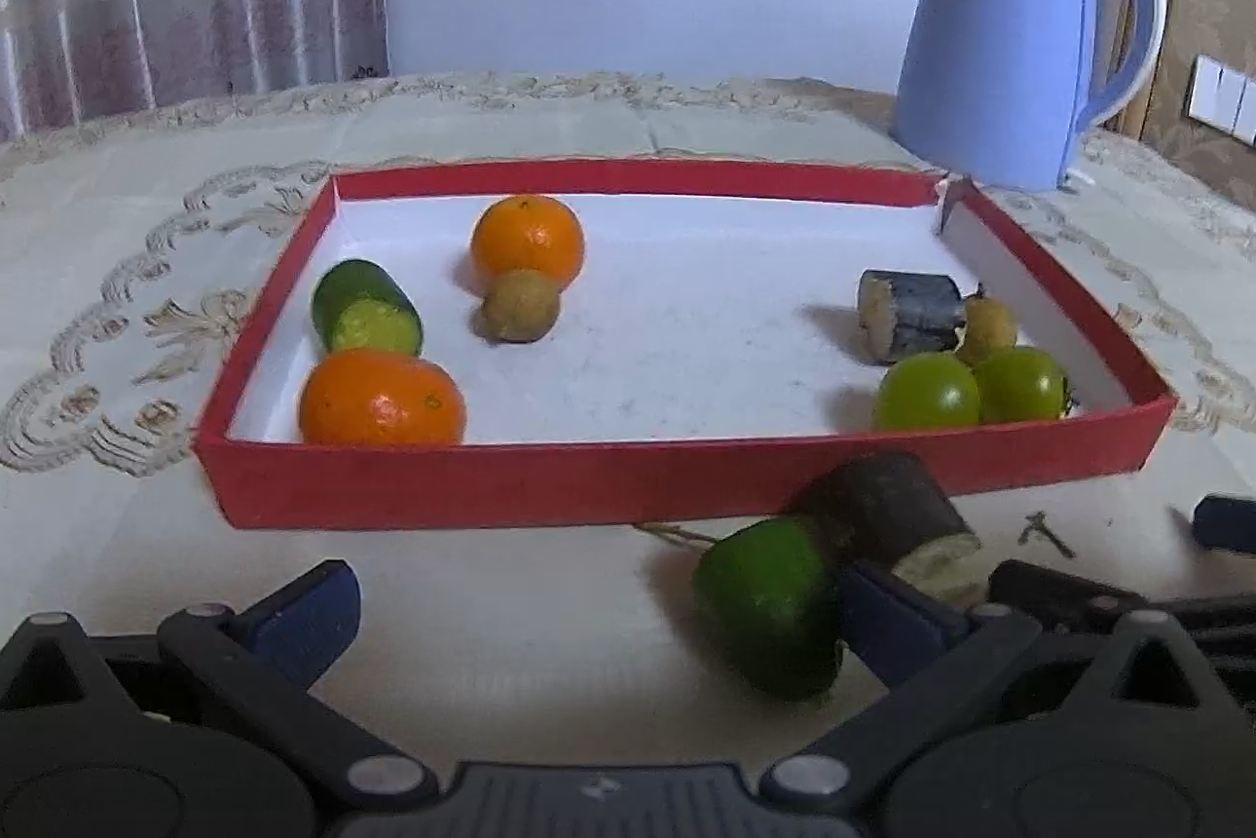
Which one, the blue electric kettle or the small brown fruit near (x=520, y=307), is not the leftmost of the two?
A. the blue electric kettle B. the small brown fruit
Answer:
A
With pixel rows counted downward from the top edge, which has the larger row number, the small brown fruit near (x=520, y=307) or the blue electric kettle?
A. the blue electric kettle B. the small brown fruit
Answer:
B
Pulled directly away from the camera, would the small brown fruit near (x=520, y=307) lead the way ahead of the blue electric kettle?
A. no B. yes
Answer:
A
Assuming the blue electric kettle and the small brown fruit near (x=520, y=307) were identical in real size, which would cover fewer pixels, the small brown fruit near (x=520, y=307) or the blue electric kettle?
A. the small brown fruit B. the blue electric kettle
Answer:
B
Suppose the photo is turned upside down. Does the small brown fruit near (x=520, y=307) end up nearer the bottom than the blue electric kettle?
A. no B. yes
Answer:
A
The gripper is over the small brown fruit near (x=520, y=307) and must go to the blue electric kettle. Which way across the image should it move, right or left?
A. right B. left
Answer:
A
